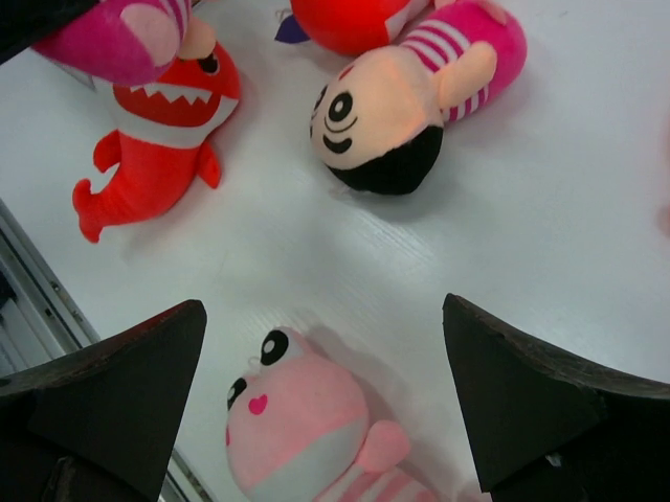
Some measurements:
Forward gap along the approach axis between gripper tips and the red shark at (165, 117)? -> ~9.5 inches
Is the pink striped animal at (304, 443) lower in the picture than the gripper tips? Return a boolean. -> true
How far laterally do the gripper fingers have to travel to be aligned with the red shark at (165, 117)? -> left 5.6 inches
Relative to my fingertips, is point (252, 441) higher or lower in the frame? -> lower
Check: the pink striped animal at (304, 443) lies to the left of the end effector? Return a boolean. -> true
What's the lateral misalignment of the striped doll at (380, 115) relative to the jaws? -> right 1.3 inches
